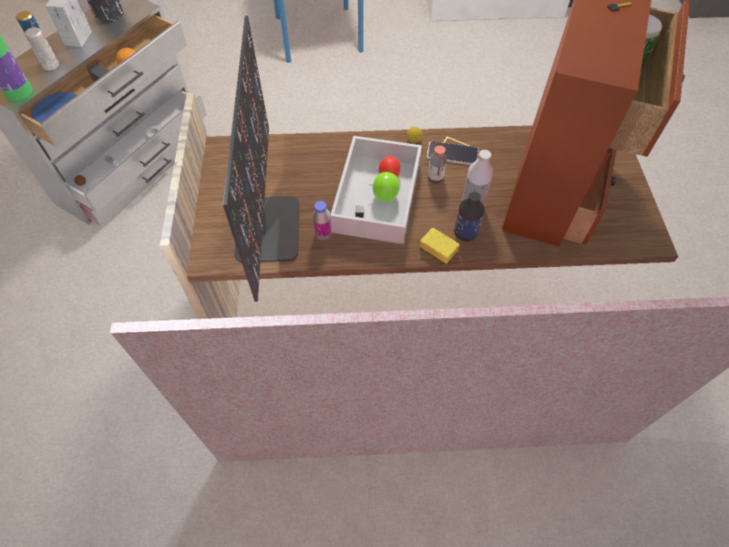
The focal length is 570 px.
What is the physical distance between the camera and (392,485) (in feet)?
5.90

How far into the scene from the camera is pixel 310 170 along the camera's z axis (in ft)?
5.52

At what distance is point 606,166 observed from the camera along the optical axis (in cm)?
150.5

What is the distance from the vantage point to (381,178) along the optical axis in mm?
1558

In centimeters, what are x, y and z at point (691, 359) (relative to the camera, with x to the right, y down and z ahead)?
(74.7, 19.7, 129.6)

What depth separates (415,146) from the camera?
1633 millimetres

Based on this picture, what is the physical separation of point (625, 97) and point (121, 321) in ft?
5.94

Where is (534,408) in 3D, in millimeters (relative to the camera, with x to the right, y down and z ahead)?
(461, 367, 1537)

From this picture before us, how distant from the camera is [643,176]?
1671 mm

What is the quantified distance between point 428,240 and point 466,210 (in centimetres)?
12.7

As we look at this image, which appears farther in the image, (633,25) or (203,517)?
(203,517)

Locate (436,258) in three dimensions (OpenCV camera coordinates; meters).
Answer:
(0.191, -0.040, 1.512)

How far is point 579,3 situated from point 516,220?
52.7 cm

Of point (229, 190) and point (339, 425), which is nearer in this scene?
point (229, 190)

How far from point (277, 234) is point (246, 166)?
1.090 ft

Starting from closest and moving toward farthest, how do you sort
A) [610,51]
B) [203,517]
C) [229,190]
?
1. [229,190]
2. [610,51]
3. [203,517]

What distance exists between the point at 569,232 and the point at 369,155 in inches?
24.23

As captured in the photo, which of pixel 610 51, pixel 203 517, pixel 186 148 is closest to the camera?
pixel 610 51

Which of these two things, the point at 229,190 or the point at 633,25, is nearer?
the point at 229,190

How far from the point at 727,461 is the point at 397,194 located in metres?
1.39

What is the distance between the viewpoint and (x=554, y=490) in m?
1.79

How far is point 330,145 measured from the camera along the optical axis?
5.702 feet

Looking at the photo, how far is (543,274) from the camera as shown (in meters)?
2.22
